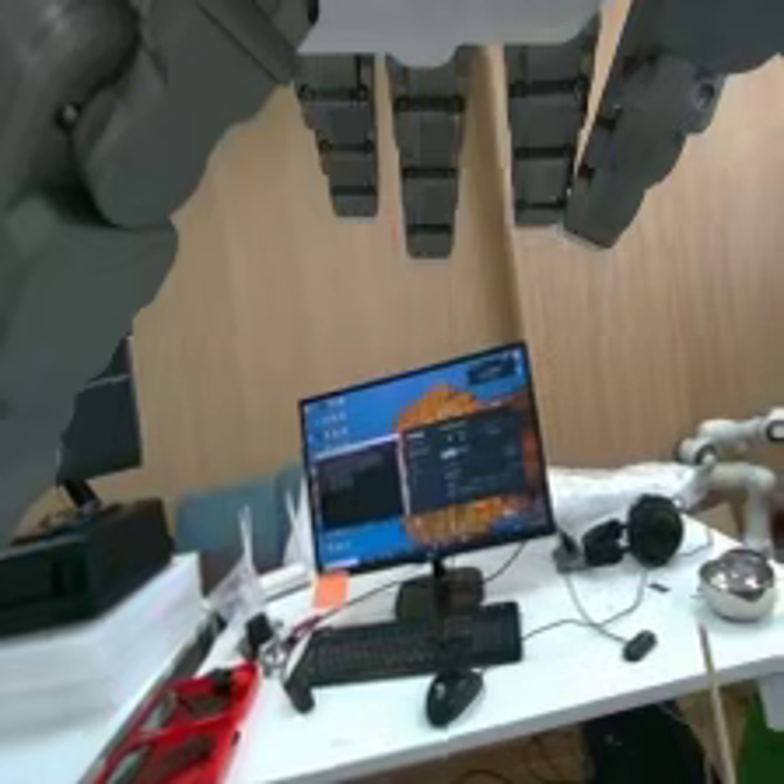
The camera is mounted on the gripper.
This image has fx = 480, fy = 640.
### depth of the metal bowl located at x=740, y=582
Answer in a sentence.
The range from the camera to the metal bowl located at x=740, y=582 is 79.2 centimetres.

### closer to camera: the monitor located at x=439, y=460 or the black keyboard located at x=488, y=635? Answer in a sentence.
Weighing the monitor located at x=439, y=460 against the black keyboard located at x=488, y=635 for camera distance, the nearer is the black keyboard.

